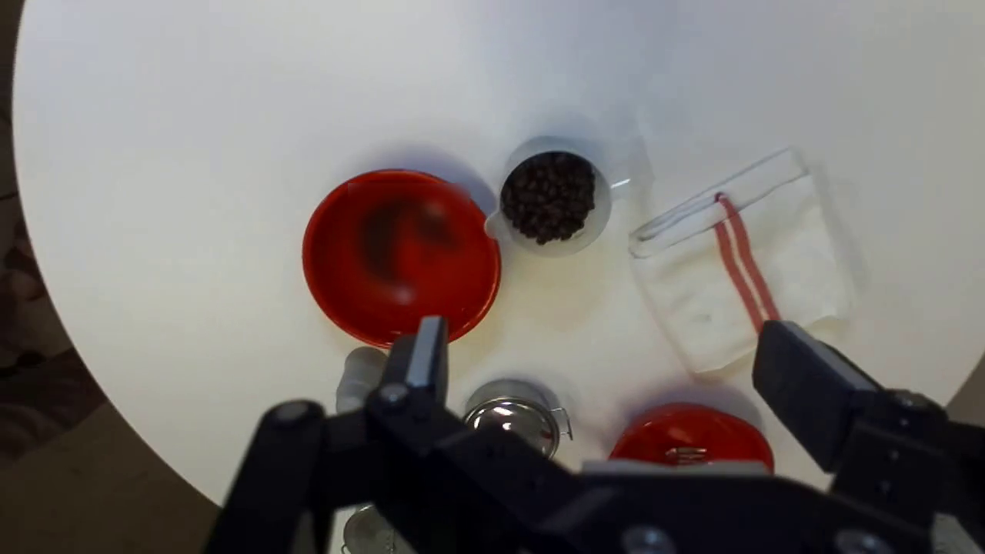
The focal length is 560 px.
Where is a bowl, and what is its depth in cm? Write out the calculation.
Location: (398, 247)
Edges: (303, 267), (497, 246)
Size in the image = √((497 − 303)² + (267 − 246)²) = 195 px
Physical size ≈ 16.7 cm
Distance from the camera = focal length × physical size ÷ size in the image = 560 × 16.7 ÷ 195 = 48.0 cm
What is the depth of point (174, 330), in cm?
57.2
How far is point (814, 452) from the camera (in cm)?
13.4
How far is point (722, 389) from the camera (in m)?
0.590
